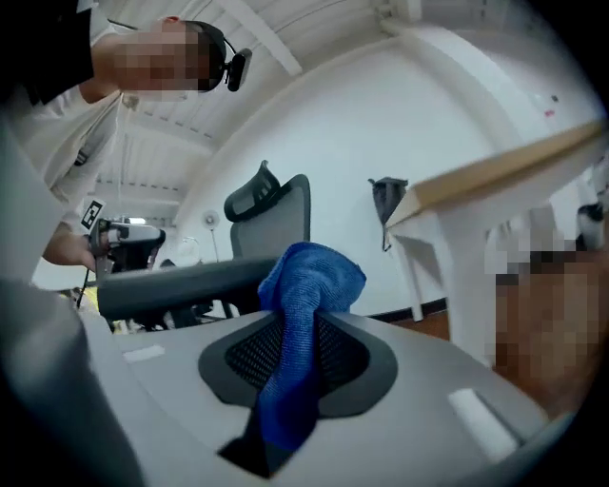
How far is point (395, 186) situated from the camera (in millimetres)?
586

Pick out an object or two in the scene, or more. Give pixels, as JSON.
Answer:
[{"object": "blue cloth", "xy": [313, 277]}]
